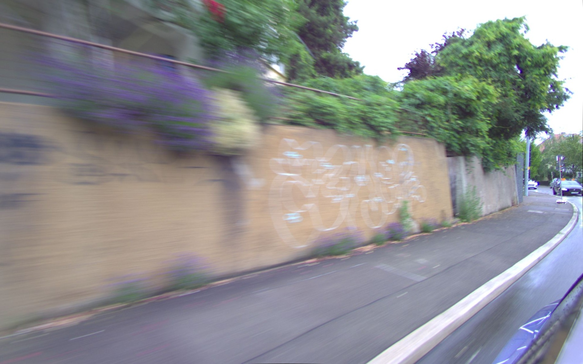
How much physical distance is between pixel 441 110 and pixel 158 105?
26.7ft

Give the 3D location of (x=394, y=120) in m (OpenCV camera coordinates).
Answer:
(2.58, -1.36, 7.29)

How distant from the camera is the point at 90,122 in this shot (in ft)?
10.0

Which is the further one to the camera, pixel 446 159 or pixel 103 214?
pixel 446 159

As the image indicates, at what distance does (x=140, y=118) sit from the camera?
3.38 meters

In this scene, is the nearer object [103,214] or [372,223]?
[103,214]

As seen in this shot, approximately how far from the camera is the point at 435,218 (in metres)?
7.73

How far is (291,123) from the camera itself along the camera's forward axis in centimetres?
510

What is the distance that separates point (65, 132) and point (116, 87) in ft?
2.23

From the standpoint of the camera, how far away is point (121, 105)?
309 centimetres

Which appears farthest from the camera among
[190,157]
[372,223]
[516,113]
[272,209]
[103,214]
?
[516,113]

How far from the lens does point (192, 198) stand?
3.77 metres

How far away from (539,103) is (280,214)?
10817 mm

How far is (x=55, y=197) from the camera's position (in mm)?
2873

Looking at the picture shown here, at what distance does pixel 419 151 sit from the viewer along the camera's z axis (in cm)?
788

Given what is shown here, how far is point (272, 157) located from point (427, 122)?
6.08 m

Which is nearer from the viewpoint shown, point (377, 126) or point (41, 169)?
point (41, 169)

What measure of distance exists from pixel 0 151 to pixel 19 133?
8.0 inches

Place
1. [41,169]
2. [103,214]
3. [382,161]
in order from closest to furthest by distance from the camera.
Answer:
[41,169] → [103,214] → [382,161]

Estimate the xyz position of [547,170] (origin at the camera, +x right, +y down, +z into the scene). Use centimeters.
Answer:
(5215, -154, 6047)

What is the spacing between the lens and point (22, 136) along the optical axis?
2.71 m

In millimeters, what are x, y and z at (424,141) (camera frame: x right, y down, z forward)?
(3704, -953, 8133)

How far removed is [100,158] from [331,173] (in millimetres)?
3616
